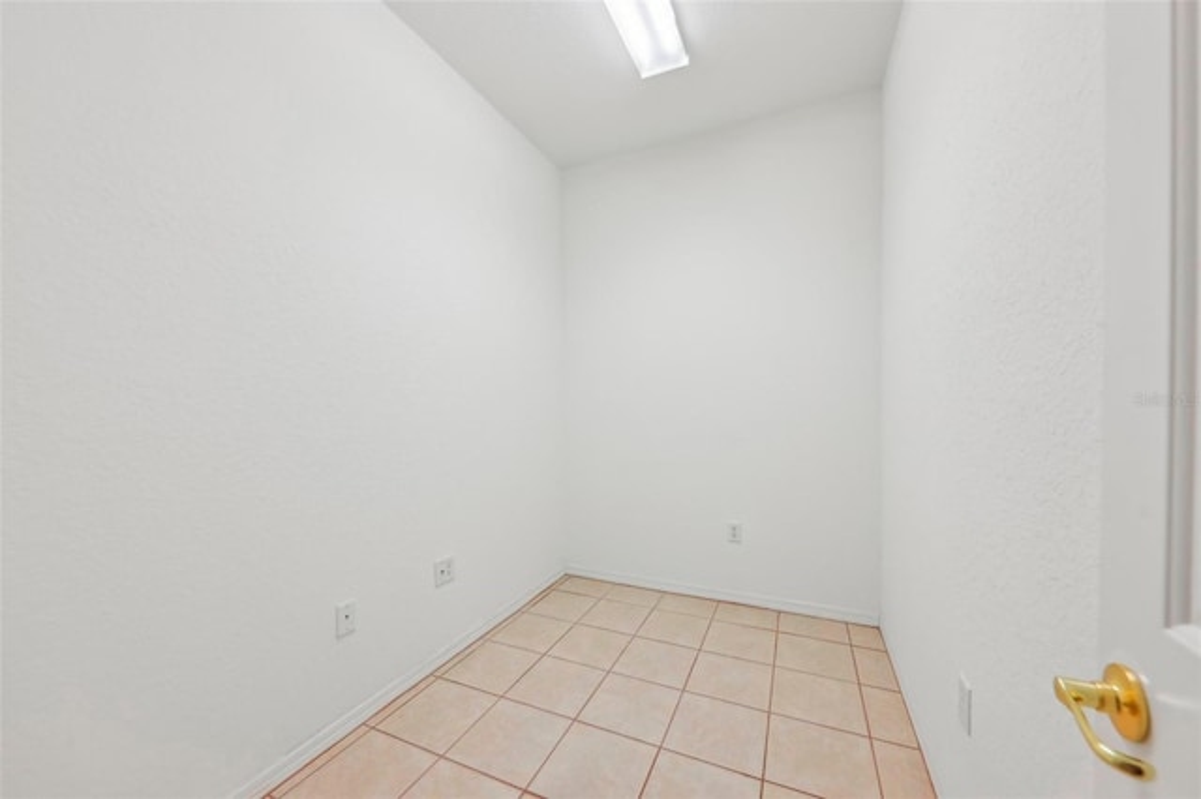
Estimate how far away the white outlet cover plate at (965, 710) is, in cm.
99.4
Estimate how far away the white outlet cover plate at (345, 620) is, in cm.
146.1
